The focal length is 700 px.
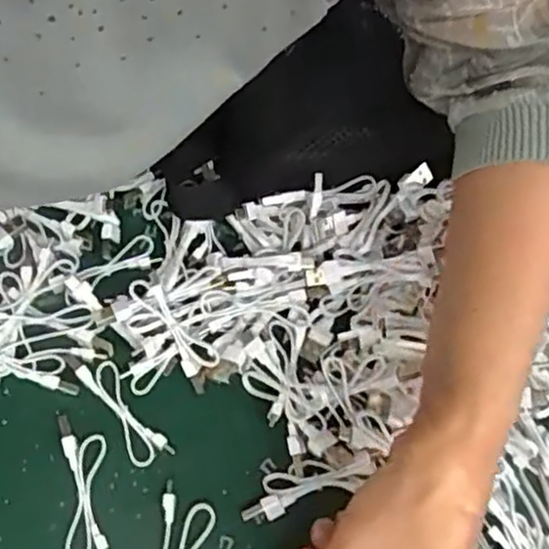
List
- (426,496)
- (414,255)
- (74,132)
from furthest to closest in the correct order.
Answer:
(414,255), (74,132), (426,496)

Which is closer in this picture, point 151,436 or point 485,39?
point 485,39

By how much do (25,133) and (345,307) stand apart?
0.686 feet

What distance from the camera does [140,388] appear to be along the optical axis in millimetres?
402

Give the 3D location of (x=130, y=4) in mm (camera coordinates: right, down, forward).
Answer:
(-57, -106, 272)

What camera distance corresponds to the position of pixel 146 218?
0.445 m

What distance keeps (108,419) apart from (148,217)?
5.12 inches

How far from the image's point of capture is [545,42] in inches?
12.66

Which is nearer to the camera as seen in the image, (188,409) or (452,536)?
(452,536)

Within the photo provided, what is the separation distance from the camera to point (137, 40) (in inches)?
11.55

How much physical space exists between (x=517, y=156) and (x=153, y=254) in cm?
21.7

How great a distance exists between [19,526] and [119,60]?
0.248 metres

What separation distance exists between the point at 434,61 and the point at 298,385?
0.190 meters

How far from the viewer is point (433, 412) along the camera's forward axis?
1.011 feet

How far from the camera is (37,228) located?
1.401 ft

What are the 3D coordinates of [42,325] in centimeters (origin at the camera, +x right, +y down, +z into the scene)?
(-13.6, 3.0, 40.4)

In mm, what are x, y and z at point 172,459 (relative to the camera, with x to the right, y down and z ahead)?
(-57, 103, 389)

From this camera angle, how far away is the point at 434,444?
0.297 meters

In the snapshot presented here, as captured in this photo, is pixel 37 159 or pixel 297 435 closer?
pixel 37 159

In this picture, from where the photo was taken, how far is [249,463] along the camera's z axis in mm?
399

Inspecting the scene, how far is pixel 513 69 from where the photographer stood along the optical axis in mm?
330

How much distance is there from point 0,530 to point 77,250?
164mm

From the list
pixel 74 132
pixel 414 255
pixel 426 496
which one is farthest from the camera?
pixel 414 255
